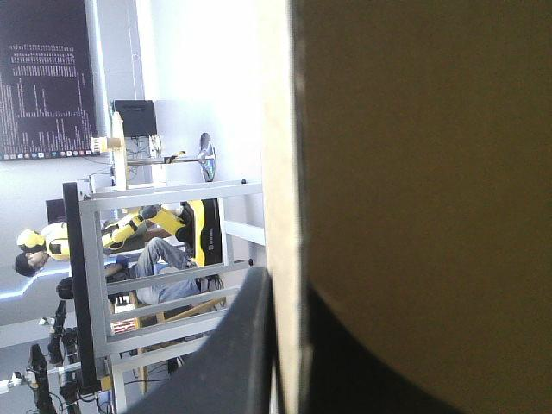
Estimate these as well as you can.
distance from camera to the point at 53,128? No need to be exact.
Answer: 16ft
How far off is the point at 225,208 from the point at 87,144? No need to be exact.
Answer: 8ft
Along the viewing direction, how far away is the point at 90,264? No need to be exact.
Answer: 6ft
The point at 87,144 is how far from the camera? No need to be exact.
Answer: 16ft
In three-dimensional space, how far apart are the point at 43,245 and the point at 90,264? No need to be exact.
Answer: 7ft
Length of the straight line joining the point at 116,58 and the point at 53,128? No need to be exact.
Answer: 4ft
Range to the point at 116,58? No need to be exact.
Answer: 16ft
